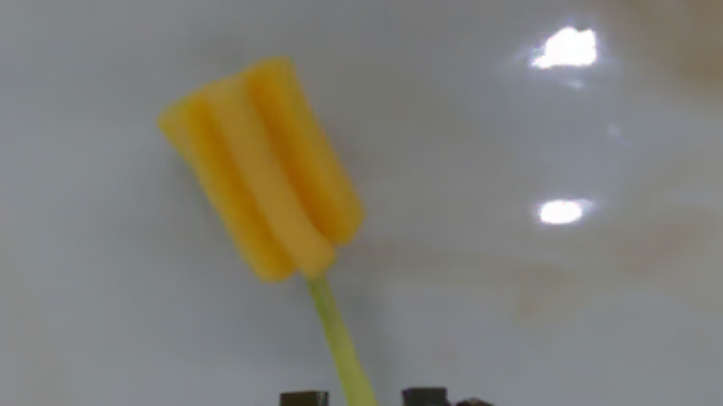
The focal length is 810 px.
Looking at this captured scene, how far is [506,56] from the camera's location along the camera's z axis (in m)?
0.316

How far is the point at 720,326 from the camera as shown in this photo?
1.077 ft

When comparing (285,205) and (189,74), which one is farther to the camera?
(189,74)

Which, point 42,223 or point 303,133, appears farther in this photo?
point 42,223

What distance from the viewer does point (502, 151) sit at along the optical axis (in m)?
0.320

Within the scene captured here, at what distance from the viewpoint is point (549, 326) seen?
0.327 meters

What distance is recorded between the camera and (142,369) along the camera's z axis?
326mm

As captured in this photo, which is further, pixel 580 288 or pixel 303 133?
pixel 580 288

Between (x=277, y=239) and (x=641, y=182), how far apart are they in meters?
0.146

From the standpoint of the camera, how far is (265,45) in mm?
314

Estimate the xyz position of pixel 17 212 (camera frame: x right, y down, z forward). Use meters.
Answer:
(-0.134, 0.004, 0.319)

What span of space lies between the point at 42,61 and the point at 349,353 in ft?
0.540

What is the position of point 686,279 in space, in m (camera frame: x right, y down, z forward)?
(0.130, 0.031, 0.326)

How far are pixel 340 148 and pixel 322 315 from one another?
67 millimetres

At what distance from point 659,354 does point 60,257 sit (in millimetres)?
242

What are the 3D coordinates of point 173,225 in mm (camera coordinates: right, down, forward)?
(-74, 9, 320)

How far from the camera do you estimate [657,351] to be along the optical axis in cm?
32.9

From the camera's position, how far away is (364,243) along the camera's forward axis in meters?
0.322

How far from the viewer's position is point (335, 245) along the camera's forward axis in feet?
1.017

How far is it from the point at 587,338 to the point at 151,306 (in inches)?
6.88

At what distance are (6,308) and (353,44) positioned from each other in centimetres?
17.1
